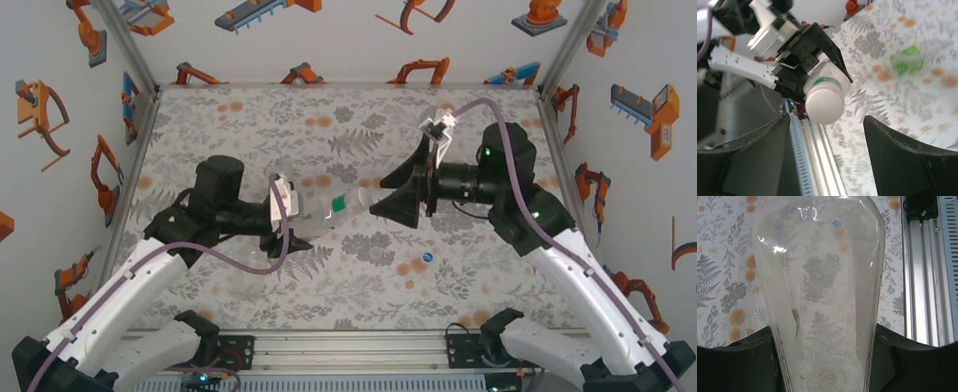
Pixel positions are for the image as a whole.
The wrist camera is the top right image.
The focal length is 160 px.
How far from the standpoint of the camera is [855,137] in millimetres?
475

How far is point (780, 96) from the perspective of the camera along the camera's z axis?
723 mm

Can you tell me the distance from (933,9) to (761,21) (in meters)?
0.59

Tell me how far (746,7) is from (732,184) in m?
0.28

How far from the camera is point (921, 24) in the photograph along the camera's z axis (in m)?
0.53

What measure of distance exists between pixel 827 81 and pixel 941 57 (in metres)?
0.43

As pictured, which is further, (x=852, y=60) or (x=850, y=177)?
(x=852, y=60)

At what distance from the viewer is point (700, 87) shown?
123.4 cm

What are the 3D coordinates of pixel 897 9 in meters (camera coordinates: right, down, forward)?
(0.266, -0.340, 0.615)

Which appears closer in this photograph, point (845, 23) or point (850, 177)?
point (850, 177)

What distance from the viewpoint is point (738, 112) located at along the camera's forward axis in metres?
0.83

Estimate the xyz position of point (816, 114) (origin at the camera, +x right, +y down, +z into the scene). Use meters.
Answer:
(-0.011, 0.017, 0.160)

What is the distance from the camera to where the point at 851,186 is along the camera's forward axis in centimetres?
42.1

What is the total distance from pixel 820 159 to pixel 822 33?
386 millimetres

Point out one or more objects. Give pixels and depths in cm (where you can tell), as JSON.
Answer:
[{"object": "green ring", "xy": [826, 79]}, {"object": "white cap", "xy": [824, 107], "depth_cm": 15.9}]

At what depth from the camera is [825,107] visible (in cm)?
15.9

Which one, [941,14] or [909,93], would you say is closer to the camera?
[909,93]

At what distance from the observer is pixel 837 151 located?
483mm
